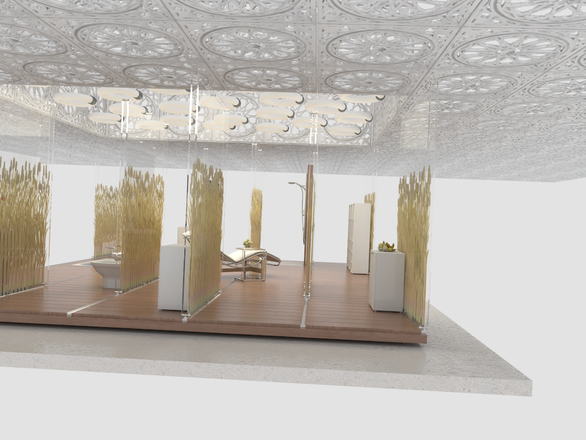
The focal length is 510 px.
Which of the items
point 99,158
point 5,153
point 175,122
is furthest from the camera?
point 99,158

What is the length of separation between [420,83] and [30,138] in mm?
5065

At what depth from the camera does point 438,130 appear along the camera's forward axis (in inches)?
360

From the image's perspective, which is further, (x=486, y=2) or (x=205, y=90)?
(x=205, y=90)

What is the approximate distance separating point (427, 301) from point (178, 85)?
4148mm

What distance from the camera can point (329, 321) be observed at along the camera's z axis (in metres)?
5.52

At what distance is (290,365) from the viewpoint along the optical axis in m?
4.40

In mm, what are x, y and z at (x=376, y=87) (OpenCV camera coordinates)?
(1059, -1666, 6410)

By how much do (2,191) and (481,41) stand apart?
5.59m

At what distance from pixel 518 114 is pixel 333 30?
14.3ft

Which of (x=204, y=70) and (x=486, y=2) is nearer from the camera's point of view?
(x=486, y=2)

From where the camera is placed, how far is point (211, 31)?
15.4 feet

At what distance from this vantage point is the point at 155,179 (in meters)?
7.99

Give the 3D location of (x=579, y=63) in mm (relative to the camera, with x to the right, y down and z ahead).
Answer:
(2918, -1586, 5161)

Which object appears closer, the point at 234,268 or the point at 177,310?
the point at 177,310

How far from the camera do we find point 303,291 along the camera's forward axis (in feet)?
25.2

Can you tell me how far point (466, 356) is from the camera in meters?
4.95

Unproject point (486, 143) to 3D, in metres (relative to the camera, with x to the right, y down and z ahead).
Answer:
(3.99, -1.57, 10.44)

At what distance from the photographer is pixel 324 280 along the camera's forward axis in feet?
30.3

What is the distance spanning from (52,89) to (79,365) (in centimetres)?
676

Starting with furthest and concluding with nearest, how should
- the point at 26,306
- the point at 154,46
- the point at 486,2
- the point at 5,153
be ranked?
1. the point at 5,153
2. the point at 26,306
3. the point at 154,46
4. the point at 486,2

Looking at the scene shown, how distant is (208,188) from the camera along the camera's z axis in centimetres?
606

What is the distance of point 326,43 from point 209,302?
11.2 ft
